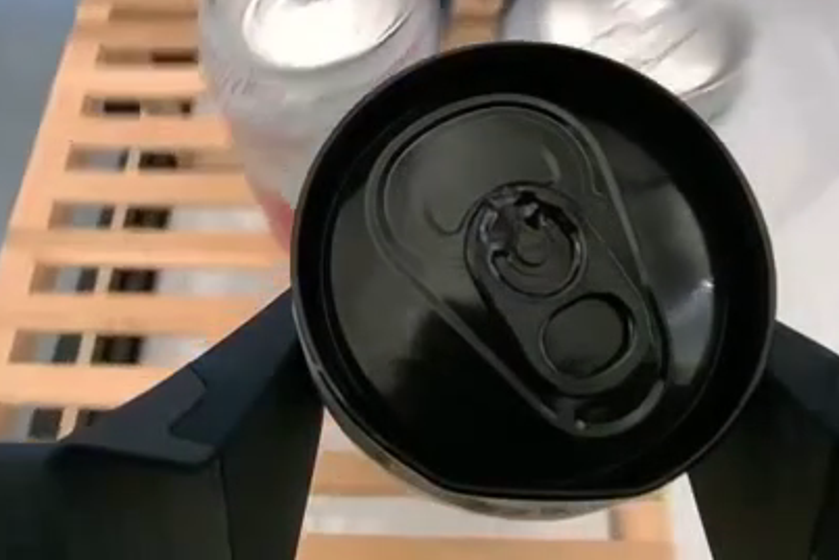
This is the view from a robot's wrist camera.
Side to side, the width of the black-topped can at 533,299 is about 5.4 cm.
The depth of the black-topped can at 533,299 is 7.4 cm.
